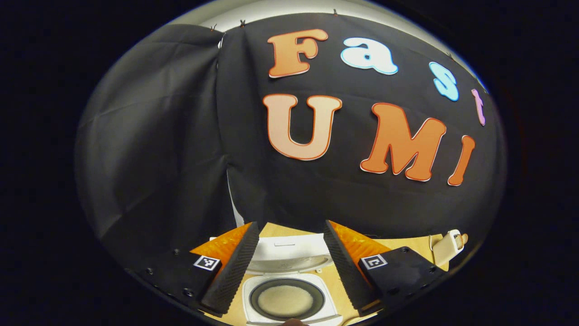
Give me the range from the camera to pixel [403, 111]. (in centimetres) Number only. 35
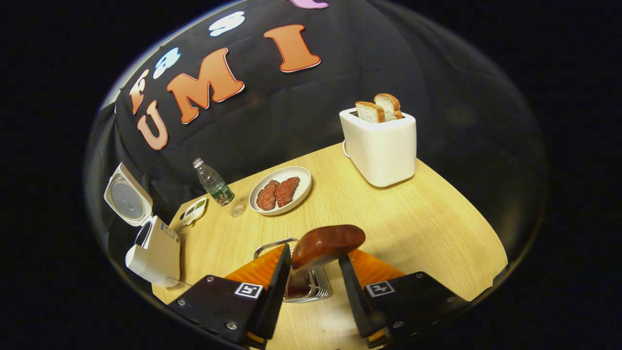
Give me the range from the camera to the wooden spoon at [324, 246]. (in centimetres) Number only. 8
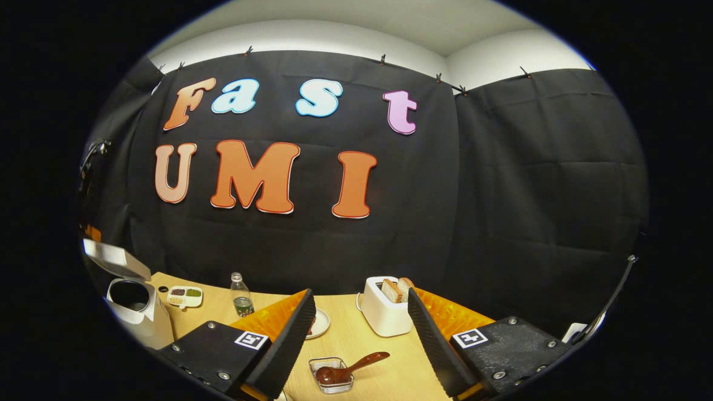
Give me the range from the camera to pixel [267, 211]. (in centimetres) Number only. 71
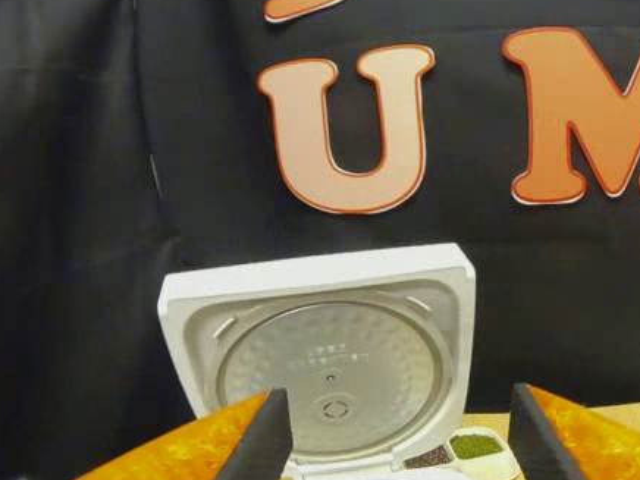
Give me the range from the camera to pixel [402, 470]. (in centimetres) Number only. 42
